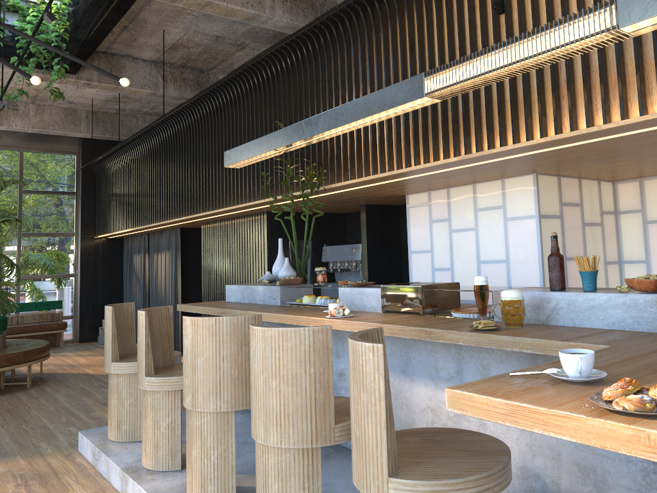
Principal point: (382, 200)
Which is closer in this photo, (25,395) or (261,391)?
(261,391)

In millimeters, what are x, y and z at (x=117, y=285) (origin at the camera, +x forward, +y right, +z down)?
(11563, -5379, 1713)

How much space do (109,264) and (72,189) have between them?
1.66 metres

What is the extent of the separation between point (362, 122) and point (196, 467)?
89.9 inches

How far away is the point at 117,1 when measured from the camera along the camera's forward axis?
5691 millimetres

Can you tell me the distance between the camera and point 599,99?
10.4ft

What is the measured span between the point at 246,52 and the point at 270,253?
3.12 metres

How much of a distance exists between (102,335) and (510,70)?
10.3 m

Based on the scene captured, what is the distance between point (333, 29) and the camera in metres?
5.04

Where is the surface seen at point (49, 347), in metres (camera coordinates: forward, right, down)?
(7.38, -4.31, 1.90)

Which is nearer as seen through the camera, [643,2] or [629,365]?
[629,365]

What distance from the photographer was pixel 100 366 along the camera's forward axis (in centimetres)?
822

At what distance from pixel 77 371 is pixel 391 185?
5.73 m

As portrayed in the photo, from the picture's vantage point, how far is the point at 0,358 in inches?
256

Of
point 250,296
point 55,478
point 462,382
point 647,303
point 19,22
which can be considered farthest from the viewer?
point 19,22

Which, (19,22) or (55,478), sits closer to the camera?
(55,478)

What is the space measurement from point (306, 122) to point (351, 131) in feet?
2.19

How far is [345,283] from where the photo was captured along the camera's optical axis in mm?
3931

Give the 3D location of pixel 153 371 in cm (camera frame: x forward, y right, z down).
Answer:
(359, -145, 108)

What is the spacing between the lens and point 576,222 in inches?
195

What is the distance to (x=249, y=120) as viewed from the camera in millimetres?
6425

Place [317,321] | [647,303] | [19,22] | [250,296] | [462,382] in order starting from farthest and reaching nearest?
[19,22]
[250,296]
[317,321]
[462,382]
[647,303]

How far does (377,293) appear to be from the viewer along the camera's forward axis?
3.59 m
